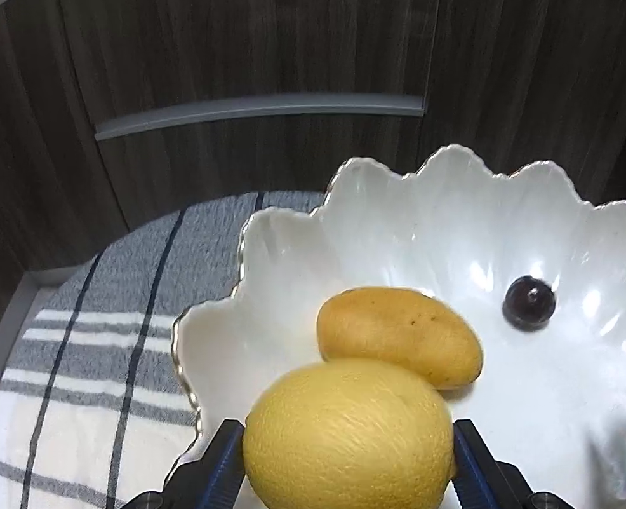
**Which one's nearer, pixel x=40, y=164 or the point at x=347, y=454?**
The point at x=347, y=454

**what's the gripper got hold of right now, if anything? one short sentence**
It's holding a yellow lemon between its fingers.

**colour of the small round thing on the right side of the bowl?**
very dark, nearly black

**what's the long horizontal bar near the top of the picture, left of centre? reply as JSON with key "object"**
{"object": "cabinet or drawer handle"}

